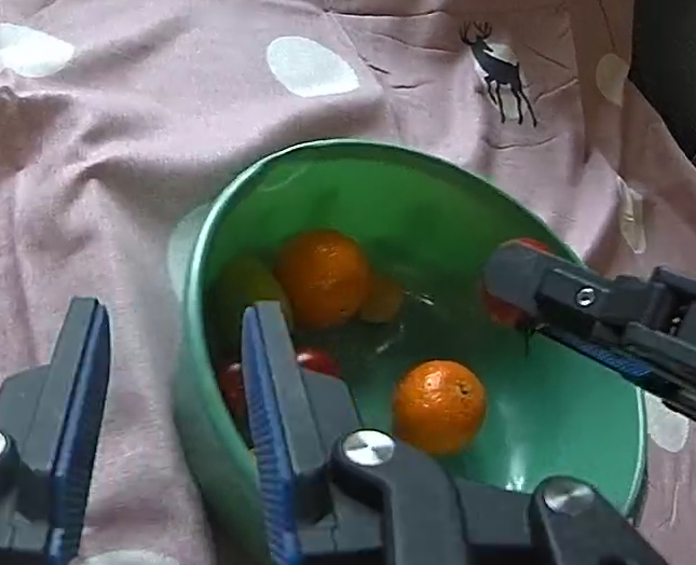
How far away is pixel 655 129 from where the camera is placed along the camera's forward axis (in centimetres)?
63.9

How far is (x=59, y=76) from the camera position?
31.9 cm

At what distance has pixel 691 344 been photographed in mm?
125

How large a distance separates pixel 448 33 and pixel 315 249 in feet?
1.09

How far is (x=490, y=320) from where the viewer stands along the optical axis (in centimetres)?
34.6

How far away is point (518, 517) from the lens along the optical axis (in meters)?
0.08

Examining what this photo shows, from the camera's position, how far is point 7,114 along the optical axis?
27.2cm

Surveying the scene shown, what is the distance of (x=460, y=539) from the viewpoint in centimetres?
7.3

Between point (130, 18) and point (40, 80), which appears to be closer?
point (40, 80)

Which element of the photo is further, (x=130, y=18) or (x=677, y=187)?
(x=677, y=187)

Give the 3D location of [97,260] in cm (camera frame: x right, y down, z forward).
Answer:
(-9.9, -0.7, 25.0)

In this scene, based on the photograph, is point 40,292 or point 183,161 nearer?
point 40,292

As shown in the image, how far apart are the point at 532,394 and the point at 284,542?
268mm

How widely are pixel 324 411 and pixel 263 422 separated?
0.01 meters

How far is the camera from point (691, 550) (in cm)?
36.2

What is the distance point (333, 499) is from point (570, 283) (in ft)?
0.38

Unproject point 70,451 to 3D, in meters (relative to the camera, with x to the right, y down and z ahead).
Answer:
(-0.036, 0.024, 0.081)

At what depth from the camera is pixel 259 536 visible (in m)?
0.20

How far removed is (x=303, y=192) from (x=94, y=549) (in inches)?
6.83

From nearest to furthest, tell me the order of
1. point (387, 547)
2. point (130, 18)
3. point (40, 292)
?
point (387, 547) < point (40, 292) < point (130, 18)

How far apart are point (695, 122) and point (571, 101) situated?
0.582 ft

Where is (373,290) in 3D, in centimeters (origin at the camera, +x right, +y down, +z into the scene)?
(1.3, 0.4, 32.6)

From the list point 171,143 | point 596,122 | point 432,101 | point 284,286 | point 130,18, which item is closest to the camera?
point 284,286
